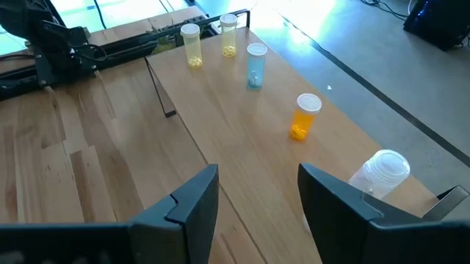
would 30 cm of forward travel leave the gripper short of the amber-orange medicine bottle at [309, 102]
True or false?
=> false
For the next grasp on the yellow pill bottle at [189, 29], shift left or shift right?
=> left
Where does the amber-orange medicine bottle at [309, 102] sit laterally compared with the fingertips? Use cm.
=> right by 6.4 cm
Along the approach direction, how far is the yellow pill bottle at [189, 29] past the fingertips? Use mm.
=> 271 mm
